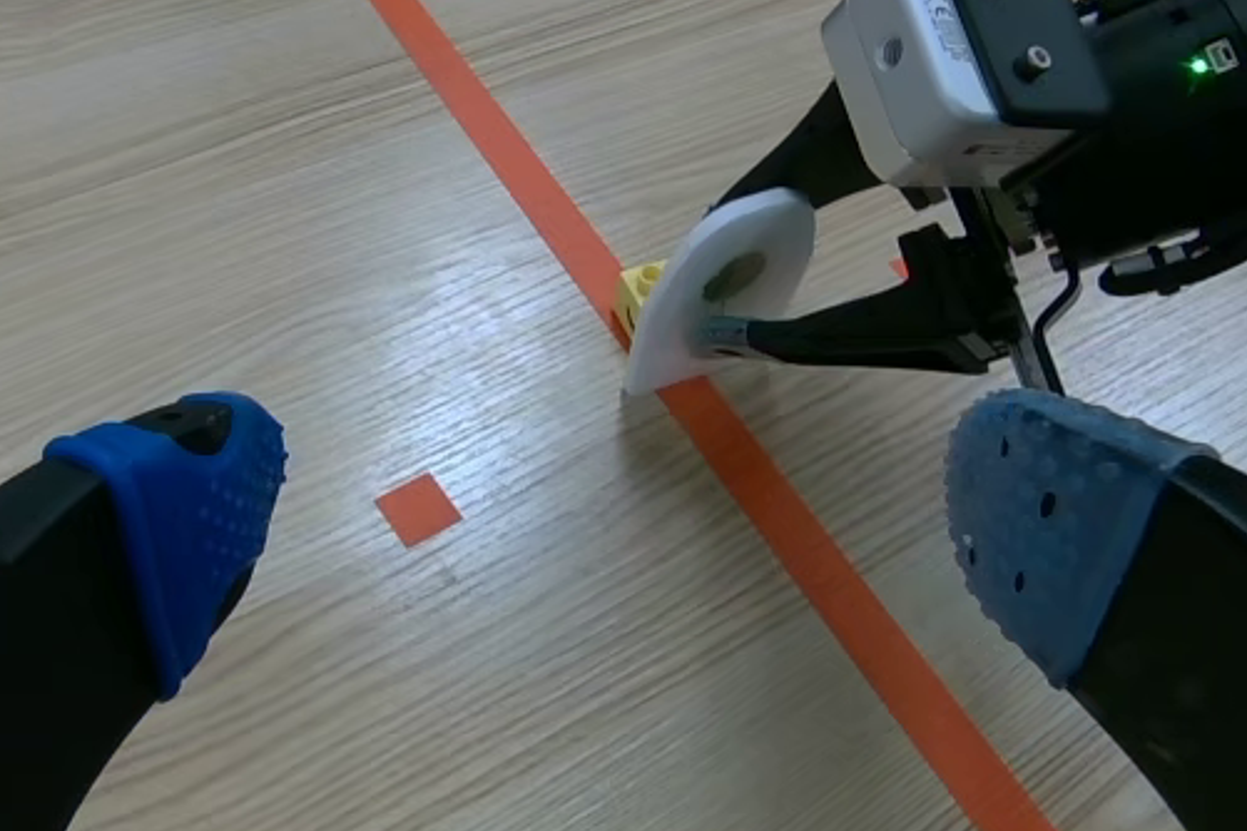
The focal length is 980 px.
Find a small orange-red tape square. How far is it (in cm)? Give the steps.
Position in the image: (416, 511)
Edge pixels: (390, 527), (443, 494)
Size in pixels = √((443 − 390)² + (527 − 494)²) = 62 px
Actual size ≈ 1.9 cm
Distance = focal length × actual size / size in pixels = 980 × 1.9 / 62 = 30.0 cm
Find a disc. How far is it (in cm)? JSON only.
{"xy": [737, 264], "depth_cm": 29.1}
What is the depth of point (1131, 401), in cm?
35.4
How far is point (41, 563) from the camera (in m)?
0.079
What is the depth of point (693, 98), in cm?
41.8
